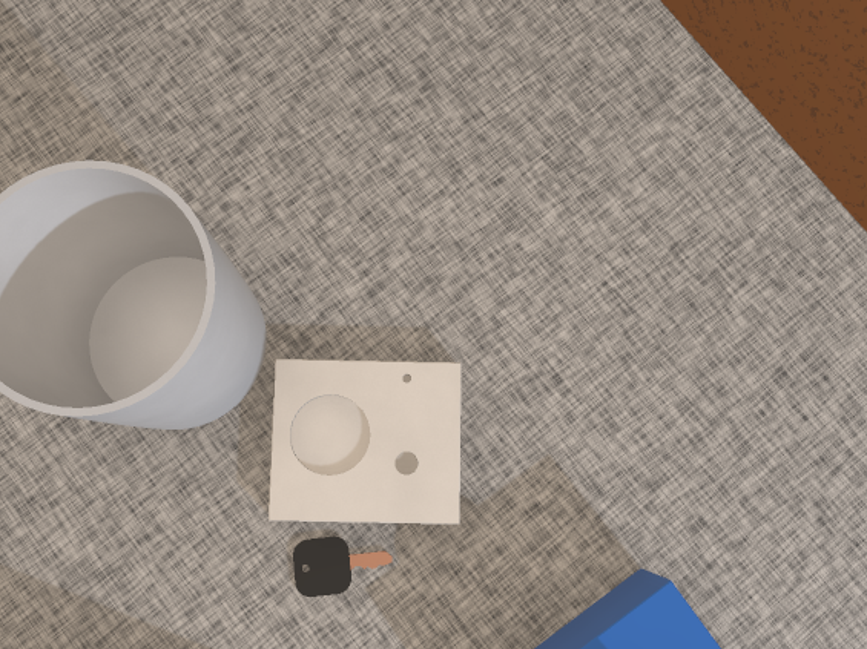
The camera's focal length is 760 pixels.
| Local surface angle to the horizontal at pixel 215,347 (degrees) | 90 |
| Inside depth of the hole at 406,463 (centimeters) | 0.5 |
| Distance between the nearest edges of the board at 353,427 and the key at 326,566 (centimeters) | 0.8 |
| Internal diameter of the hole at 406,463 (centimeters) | 1.1 |
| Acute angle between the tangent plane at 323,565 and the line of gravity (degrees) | 90 |
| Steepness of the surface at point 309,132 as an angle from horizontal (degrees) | 0 |
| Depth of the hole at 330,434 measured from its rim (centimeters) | 0.4 |
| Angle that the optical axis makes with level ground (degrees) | 79 |
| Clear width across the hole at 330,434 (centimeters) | 3.9 |
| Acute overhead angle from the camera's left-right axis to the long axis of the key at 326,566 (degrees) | 6 |
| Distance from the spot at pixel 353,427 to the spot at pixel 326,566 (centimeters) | 7.0 |
